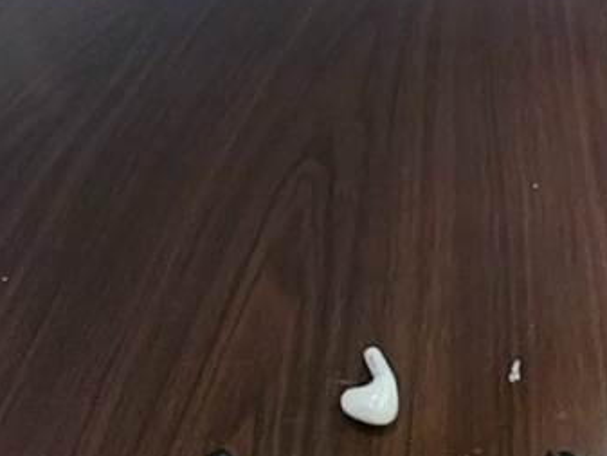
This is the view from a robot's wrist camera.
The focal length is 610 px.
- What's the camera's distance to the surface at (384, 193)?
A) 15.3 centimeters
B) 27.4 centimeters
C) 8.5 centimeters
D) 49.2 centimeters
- B) 27.4 centimeters
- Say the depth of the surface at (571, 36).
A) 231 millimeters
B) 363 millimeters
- B) 363 millimeters
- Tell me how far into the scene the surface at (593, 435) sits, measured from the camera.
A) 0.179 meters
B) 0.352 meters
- A) 0.179 meters
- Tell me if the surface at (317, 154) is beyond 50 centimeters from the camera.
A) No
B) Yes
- A) No
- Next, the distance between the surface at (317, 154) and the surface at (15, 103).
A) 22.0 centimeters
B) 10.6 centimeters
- A) 22.0 centimeters
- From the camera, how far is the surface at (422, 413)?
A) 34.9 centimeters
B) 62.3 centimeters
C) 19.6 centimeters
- C) 19.6 centimeters
